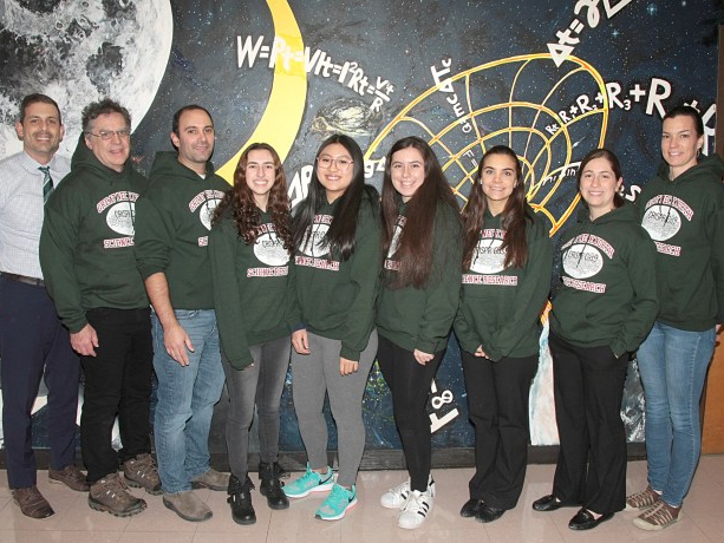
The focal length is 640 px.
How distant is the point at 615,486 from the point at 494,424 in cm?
59

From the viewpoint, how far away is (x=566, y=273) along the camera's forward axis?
2771mm

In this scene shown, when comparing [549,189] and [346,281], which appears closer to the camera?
[346,281]

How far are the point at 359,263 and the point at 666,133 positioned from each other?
4.79 feet

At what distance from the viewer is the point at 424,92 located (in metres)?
3.22

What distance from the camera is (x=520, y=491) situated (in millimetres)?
2882

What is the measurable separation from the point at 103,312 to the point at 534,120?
227 cm

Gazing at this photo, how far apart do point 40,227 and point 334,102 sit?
150cm

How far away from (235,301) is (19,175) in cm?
121

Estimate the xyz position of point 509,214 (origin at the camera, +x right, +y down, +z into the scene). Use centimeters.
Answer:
(62, -24, 271)

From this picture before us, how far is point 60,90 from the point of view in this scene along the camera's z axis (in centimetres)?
315

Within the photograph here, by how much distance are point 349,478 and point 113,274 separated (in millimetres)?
1391

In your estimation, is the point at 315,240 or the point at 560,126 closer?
the point at 315,240

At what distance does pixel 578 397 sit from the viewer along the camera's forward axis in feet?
9.19

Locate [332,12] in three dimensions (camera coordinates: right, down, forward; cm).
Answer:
(-14, -127, 314)

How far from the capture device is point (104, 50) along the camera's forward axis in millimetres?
3140

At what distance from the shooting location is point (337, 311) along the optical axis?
2741 mm

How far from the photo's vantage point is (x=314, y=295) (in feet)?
9.05

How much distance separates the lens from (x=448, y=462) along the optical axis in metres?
3.44

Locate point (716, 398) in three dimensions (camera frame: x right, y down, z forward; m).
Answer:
(1.94, 0.70, 3.53)
